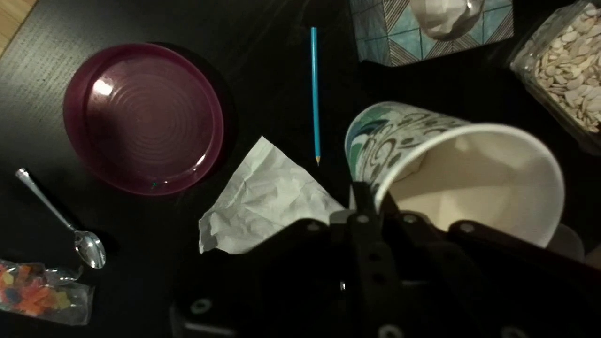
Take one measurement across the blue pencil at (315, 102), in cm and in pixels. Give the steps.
Actual size ~ 17.2 cm
Edges: (313, 26), (317, 165)
Apparent size = sqrt((317 - 313)**2 + (165 - 26)**2) = 139 px
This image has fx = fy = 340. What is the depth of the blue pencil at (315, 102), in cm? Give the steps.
Distance from the camera = focal length * actual size / apparent size = 340 * 17.2 / 139 = 42.1 cm
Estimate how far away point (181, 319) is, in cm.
8.0
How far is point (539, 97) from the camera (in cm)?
38.5
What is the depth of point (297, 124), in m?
0.446
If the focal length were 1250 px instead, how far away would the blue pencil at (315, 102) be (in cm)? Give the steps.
Distance from the camera = focal length * actual size / apparent size = 1250 * 17.2 / 139 = 154.7 cm
